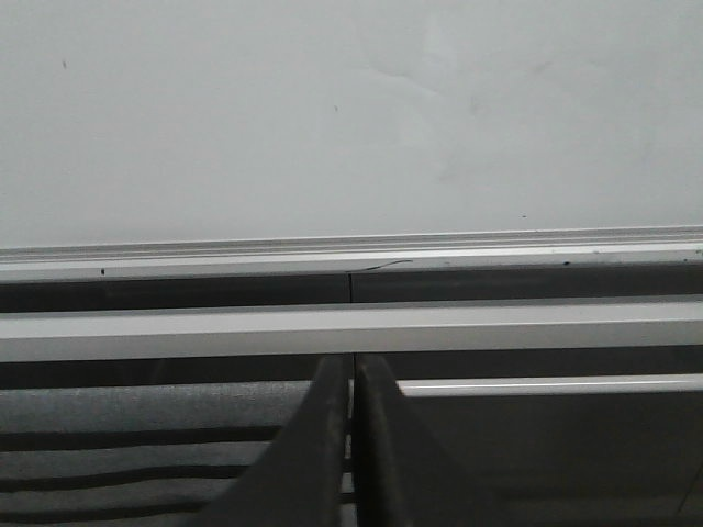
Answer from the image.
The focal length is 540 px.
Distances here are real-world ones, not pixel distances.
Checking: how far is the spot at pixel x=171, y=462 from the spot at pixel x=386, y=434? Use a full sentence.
The actual distance between the spot at pixel x=171, y=462 and the spot at pixel x=386, y=434 is close to 31.7 cm.

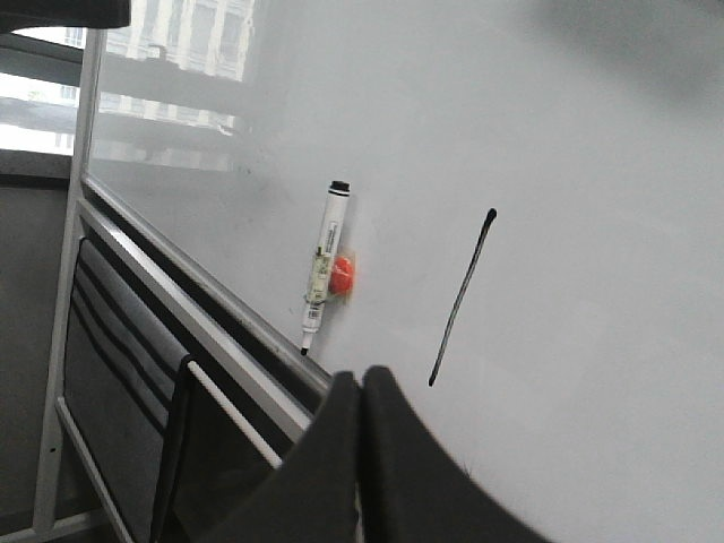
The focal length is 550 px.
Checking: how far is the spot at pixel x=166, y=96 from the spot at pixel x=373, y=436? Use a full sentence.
The actual distance between the spot at pixel x=166, y=96 and the spot at pixel x=373, y=436 is close to 65.0 cm.

